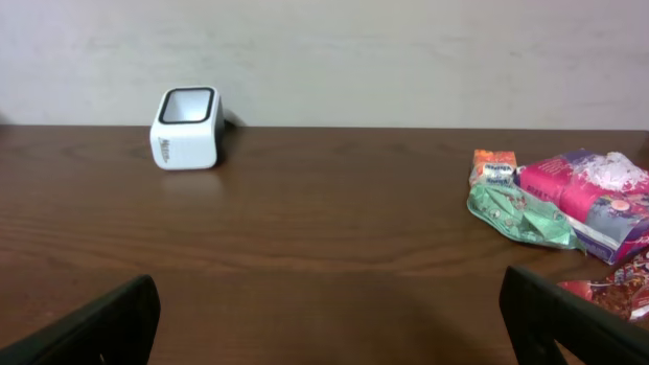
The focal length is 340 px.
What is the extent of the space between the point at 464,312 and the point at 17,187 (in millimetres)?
570

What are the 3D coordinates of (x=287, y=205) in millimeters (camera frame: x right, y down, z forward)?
(-45, 28, 416)

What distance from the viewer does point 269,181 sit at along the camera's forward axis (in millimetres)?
464

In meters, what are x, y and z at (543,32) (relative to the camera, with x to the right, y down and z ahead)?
(0.344, -0.234, 0.525)

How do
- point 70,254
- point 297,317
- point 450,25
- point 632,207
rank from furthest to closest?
1. point 450,25
2. point 70,254
3. point 632,207
4. point 297,317

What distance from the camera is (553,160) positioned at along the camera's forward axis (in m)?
0.39

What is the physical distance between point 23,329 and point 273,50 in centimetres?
46.7

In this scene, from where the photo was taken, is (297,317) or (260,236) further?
(260,236)

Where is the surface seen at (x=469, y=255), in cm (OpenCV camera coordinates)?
(14.6, 7.4, 34.2)

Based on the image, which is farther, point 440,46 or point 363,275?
point 440,46

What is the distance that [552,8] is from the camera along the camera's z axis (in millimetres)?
507

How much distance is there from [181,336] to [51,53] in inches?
22.79

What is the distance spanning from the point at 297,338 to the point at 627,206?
32.6 centimetres

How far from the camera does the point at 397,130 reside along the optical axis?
60.8cm

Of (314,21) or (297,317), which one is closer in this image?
(297,317)

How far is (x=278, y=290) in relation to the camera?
307 millimetres

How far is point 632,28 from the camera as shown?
1.700 feet

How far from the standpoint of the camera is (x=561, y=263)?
332mm

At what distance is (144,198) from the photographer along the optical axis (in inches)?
16.96

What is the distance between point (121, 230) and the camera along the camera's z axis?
377mm

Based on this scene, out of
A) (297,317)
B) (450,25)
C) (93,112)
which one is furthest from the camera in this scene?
(93,112)

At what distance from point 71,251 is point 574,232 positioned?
50.2 centimetres

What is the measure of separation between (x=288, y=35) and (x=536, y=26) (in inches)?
15.27
